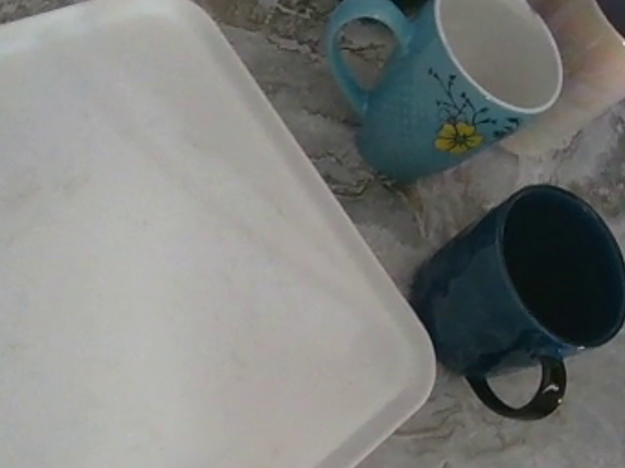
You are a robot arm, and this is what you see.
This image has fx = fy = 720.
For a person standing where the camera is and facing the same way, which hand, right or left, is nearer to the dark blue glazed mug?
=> right
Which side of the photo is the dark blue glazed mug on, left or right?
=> right
